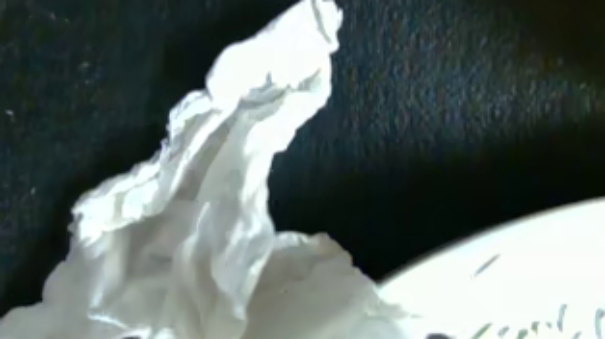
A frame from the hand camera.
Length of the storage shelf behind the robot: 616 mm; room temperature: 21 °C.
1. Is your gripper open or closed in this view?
I can't tell, because no gripper fingers can be made out clearly in this view.
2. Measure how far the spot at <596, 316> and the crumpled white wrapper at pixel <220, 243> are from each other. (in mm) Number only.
74
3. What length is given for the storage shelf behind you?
The storage shelf's length is given as 616 mm.
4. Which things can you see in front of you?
I can see a crumpled white piece of thin material, part of a white object with dark markings, and a dark textured surface.
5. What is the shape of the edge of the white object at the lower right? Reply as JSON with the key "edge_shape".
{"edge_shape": "curved"}
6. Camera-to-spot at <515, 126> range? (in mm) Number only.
118
